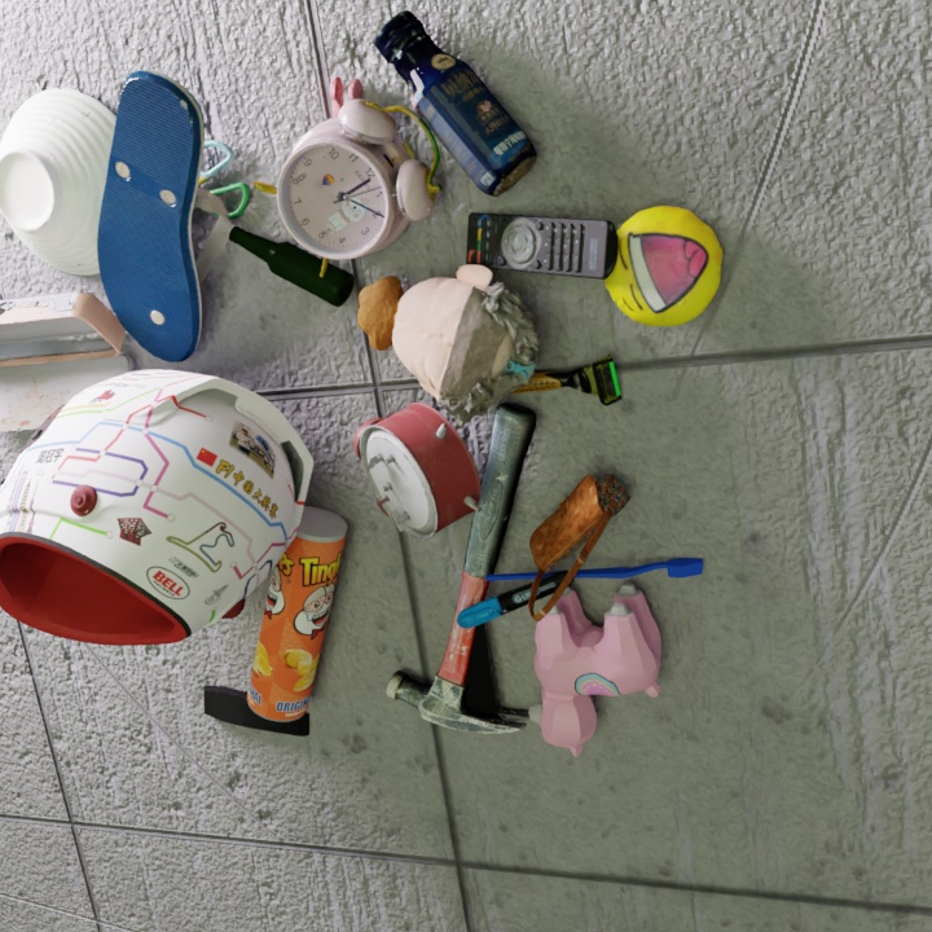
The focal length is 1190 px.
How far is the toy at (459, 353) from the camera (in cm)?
100.3
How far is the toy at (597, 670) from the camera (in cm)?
105.2
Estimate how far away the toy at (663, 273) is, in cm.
93.5
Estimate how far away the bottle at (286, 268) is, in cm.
106.8
